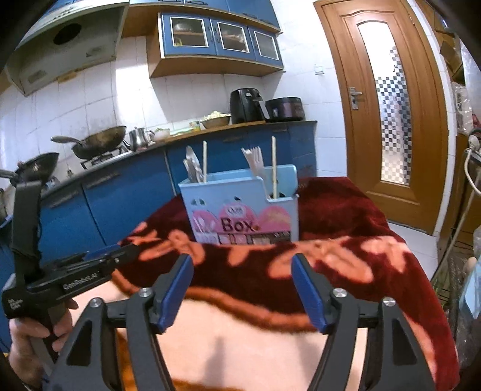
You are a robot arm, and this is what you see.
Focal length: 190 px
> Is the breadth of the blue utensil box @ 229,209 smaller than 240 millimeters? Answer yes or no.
yes
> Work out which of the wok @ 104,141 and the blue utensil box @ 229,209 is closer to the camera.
the blue utensil box
